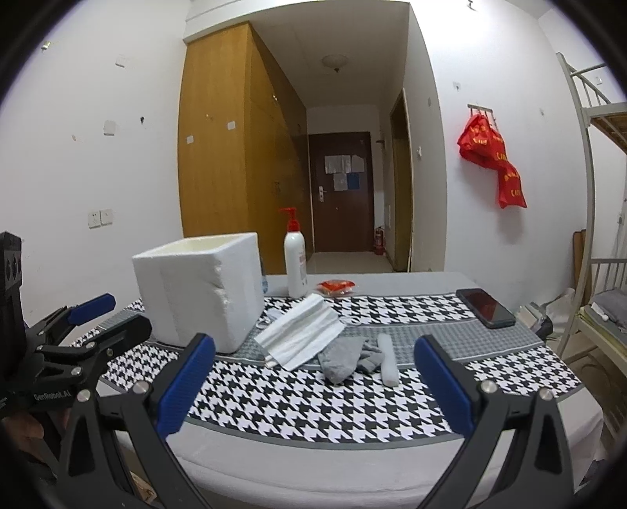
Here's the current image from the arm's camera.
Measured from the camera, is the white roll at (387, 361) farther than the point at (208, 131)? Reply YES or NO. NO
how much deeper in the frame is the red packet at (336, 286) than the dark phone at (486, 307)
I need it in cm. 15 cm
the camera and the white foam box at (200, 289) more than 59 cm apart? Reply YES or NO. NO
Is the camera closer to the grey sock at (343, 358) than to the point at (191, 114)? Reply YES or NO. YES
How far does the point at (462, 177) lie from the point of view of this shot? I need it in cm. 117 cm
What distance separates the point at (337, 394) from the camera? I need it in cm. 26 cm
